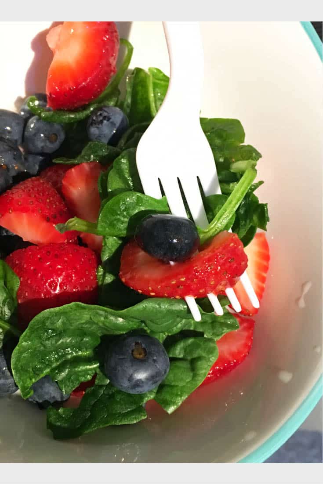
Q1. Tell me the width of the blueberry at pixel (167, 237) in the real world. Tell me briefly.
A1. roughly 1.5 cm

Q2. Tell me the width of the fork tine at pixel (179, 212) in the real world. Tell me briefly.
A2. roughly 0.4 cm

Q3. How long does the fork tine at pixel (179, 212) measure from end to end? Tell me briefly.
A3. It measures roughly 3.7 cm.

